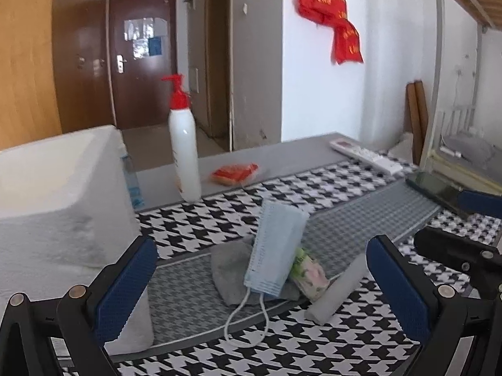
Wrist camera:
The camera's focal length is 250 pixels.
In 'the red packet at pixel x=235, y=173 is ___ the camera than the grey foam roll', which phrase, farther from or closer to, would make the sentence right?
Farther from.
Is it wrong to say that the white pump bottle at pixel x=185, y=157 sits right of the remote from the camera's point of view?
Yes.
Does nudging the red packet at pixel x=235, y=173 on its right side, as the camera sees it, move it closer or farther, relative to the floral tissue pack?
Farther.
Pushing the blue face mask away from the remote: right or left, camera view?
Left.
Nudge the dark phone a little leftward in the picture: are the blue face mask and the dark phone then closer together or further apart?
Closer together.
To pass between the red packet at pixel x=235, y=173 and the dark phone without going around either, which side of the dark phone should the fingers skim past, left or right?
Left.
